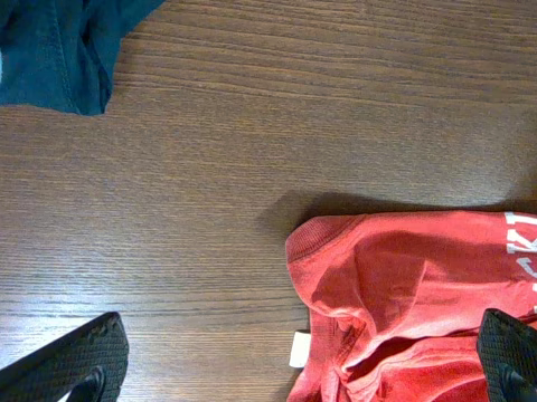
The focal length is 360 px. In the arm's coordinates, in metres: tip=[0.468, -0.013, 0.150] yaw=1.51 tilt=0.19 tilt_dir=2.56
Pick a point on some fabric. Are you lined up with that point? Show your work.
Fabric: pixel (399, 274)
Where the gripper would land: (283, 184)
Offset right in the image ≈ 0.077 m
Offset up in the image ≈ -0.055 m
Image right, in the arm's axes = (cos(yaw), sin(yaw)) = (cos(1.51), sin(1.51)) = (0.061, 0.998)
Image up, in the arm's axes = (-sin(yaw), cos(yaw)) = (-0.998, 0.061)
Move = offset right · image right + offset up · image up = 0.077 · (0.061, 0.998) + (-0.055) · (-0.998, 0.061) = (0.060, 0.073) m
Target = tip + move = (0.468, -0.013) + (0.060, 0.073) = (0.528, 0.060) m
Distance to move = √(0.060² + 0.073²) = 0.094 m
Lined up (within 0.02 m)? 0.094 ≥ 0.02, so no
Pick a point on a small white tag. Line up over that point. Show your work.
Small white tag: pixel (302, 338)
Where the gripper would land: (283, 184)
Offset right in the image ≈ 0.015 m
Offset up in the image ≈ -0.127 m
Image right, in the arm's axes = (cos(yaw), sin(yaw)) = (cos(1.51), sin(1.51)) = (0.061, 0.998)
Image up, in the arm's axes = (-sin(yaw), cos(yaw)) = (-0.998, 0.061)
Move = offset right · image right + offset up · image up = 0.015 · (0.061, 0.998) + (-0.127) · (-0.998, 0.061) = (0.128, 0.007) m
Target = tip + move = (0.468, -0.013) + (0.128, 0.007) = (0.596, -0.006) m
Distance to move = √(0.128² + 0.007²) = 0.128 m
Already lined up (within 0.02 m)? 0.128 ≥ 0.02, so no
